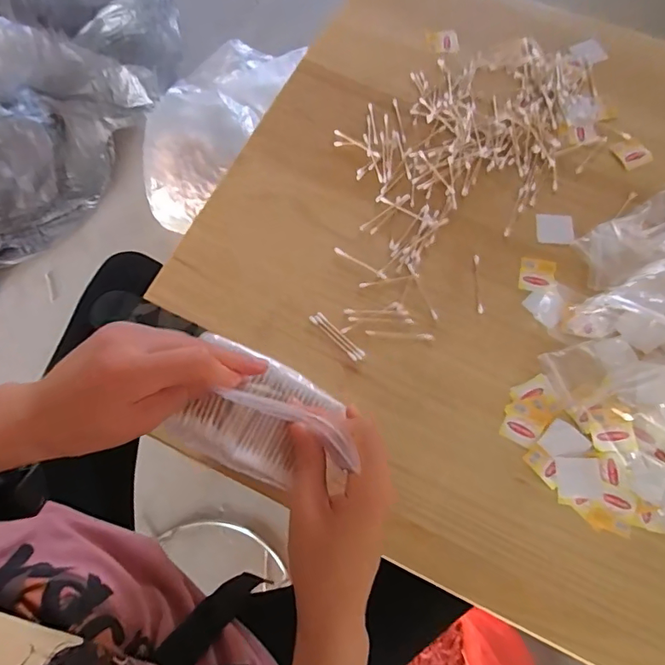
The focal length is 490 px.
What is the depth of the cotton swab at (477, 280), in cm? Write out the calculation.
Edges: (475, 254), (480, 314)
True span ~ 7.0 cm
Span in pixels = sqrt((480 - 475)**2 + (314 - 254)**2) = 60 px
Depth = focal length * true span / span in pixels = 490 * 7.0 / 60 = 57.2 cm
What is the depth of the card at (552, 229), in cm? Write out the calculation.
Edges: (536, 229), (573, 229)
True span ~ 4.5 cm
Span in pixels = 573 - 536 = 37 px
Depth = focal length * true span / span in pixels = 490 * 4.5 / 37 = 59.6 cm
